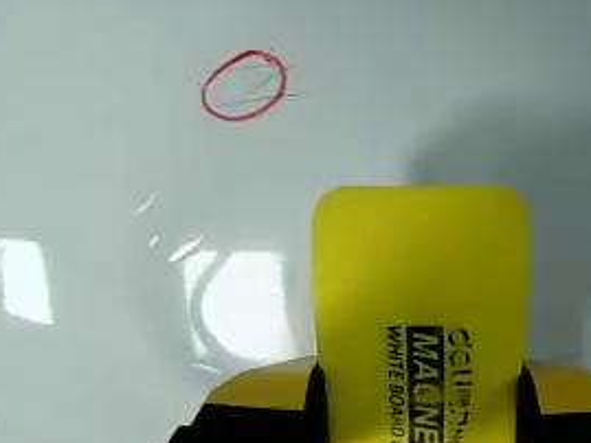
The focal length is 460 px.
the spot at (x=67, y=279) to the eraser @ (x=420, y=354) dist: 7.3 inches
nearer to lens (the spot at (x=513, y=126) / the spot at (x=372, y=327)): the spot at (x=372, y=327)
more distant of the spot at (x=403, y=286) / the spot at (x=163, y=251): the spot at (x=163, y=251)
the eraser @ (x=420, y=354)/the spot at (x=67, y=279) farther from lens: the spot at (x=67, y=279)
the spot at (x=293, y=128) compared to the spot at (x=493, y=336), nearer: the spot at (x=493, y=336)
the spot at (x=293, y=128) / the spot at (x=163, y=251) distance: 3.0 inches
